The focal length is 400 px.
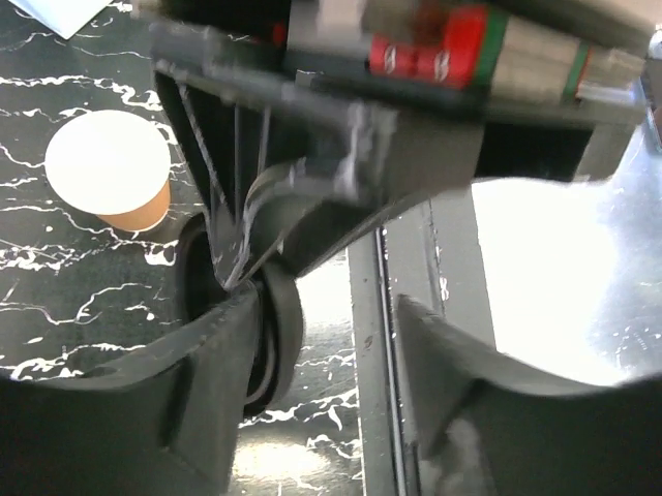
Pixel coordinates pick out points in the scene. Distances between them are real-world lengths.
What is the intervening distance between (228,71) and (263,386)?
0.364 feet

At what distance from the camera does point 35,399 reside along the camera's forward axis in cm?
4.2

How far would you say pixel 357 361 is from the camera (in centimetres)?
41.4

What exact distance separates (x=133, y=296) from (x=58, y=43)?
28.5cm

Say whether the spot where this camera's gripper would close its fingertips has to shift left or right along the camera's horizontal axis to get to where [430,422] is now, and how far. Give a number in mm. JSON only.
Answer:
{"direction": "right", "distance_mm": 27}

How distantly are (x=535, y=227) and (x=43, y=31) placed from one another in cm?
59.7

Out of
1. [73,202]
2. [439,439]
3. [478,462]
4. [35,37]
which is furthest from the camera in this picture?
[35,37]

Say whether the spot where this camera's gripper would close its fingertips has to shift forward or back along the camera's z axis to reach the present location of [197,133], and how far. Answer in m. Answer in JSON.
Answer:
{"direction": "back", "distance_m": 0.032}

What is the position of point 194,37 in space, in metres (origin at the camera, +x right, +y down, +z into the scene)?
(-0.030, -0.047, 0.087)

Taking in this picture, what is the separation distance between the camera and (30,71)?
1.339 feet

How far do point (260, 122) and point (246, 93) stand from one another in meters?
0.024

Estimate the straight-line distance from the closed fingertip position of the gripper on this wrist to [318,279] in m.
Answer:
0.274

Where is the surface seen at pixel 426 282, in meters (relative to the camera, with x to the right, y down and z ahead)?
(0.104, 0.034, 0.446)

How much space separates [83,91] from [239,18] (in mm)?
403

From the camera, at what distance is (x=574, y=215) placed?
516 millimetres

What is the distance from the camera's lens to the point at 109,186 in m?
0.308

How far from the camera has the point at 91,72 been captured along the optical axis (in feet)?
1.386

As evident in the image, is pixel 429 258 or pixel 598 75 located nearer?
pixel 598 75

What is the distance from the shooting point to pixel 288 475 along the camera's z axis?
370mm

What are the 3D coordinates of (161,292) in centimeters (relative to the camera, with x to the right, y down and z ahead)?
(-16.3, 3.9, 38.5)

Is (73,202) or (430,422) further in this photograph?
(73,202)

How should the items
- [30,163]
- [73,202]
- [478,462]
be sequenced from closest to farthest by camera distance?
[478,462], [73,202], [30,163]

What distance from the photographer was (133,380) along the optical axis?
6.7 centimetres

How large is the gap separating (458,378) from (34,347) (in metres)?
0.397

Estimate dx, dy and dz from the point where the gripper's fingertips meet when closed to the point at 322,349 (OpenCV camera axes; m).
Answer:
(-0.008, 0.079, 0.257)

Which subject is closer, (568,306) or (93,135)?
(93,135)

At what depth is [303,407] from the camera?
1.273ft
